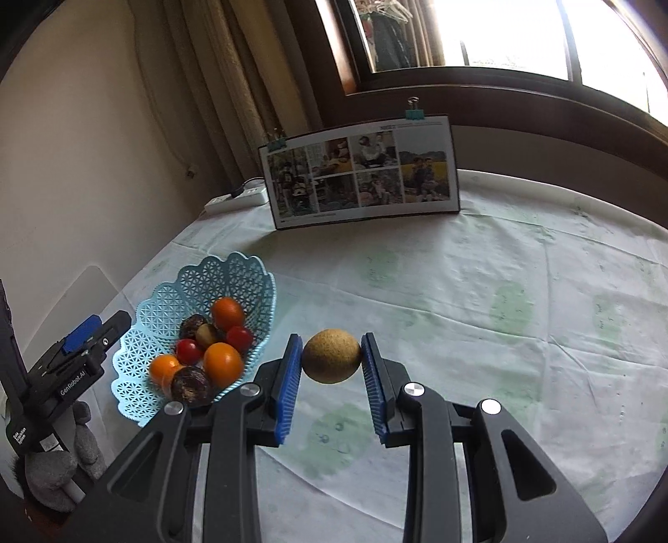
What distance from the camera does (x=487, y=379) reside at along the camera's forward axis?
161 millimetres

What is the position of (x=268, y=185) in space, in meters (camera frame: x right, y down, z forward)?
(-0.102, -0.146, 0.388)

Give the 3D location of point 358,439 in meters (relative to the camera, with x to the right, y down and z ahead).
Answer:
(0.019, 0.117, 0.157)

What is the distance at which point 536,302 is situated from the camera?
191mm

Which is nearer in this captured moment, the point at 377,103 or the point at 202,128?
the point at 377,103

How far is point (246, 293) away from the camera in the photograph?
278 millimetres

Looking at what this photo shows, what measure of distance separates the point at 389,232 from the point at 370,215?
2.00 inches

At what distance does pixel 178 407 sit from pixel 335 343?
0.071 m

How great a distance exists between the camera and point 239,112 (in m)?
0.663

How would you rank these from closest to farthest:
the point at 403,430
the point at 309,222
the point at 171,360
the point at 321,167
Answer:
the point at 403,430 < the point at 171,360 < the point at 321,167 < the point at 309,222

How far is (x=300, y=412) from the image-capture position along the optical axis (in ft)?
0.604

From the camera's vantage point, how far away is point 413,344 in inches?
8.07

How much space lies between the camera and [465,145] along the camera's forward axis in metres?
0.554

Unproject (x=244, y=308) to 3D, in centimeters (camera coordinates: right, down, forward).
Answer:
(-9.9, 3.7, 27.7)

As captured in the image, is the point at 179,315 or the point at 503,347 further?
the point at 179,315

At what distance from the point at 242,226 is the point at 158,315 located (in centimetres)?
25.1

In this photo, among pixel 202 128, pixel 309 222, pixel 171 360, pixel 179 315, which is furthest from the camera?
pixel 202 128

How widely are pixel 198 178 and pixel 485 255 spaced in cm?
93.9

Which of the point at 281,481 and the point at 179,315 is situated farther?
the point at 179,315

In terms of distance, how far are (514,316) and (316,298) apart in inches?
8.03

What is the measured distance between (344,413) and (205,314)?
21.2 centimetres

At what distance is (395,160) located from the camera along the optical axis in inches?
12.72

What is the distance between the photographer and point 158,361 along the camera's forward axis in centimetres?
21.0
